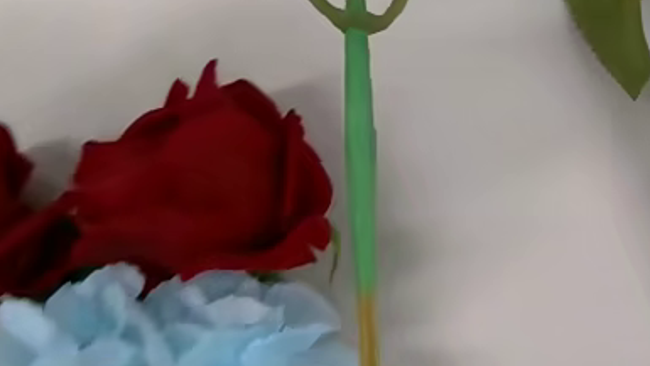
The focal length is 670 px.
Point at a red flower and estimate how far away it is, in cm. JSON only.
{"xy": [211, 176], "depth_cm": 20.2}
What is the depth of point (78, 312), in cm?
20.3
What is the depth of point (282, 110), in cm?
25.5
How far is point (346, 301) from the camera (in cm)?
25.6
